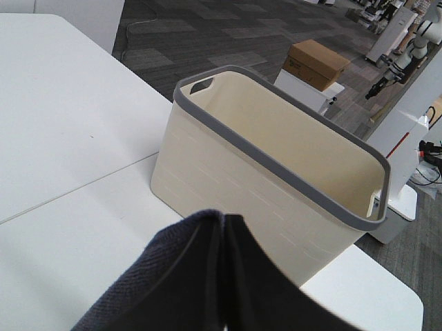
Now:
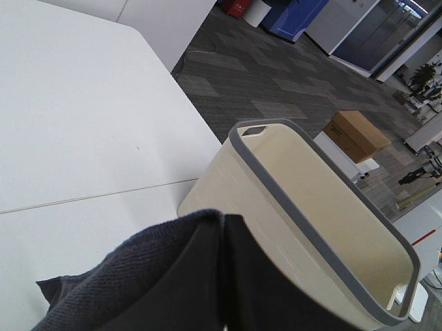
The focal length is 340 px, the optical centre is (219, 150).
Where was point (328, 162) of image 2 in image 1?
[283, 96]
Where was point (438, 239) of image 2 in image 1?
[413, 140]
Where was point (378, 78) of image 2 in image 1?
[326, 1]
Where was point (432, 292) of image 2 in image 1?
[421, 189]
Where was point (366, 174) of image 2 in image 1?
[334, 99]
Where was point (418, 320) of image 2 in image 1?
[413, 218]
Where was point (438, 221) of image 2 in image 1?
[409, 122]
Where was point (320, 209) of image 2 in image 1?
[288, 144]
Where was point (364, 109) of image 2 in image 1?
[320, 36]
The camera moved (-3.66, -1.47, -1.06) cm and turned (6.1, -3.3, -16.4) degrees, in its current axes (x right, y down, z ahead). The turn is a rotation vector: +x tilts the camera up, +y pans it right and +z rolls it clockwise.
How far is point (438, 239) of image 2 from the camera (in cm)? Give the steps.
Match in image 1: (413, 140)
Lens distortion: small
Without the rotation = (413, 140) rotated by (-6.1, 3.3, 16.4) degrees = (431, 237)
Shift in x = 431 - 438 = -7 px, too small to triangulate
Depth by eye ≈ 179.0 cm
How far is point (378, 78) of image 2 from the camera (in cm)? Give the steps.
Match in image 1: (326, 1)
Lens distortion: small
Without the rotation = (326, 1) rotated by (-6.1, 3.3, 16.4) degrees = (376, 77)
Shift in x = 376 - 378 = -2 px, too small to triangulate
Depth by eye ≈ 714.8 cm
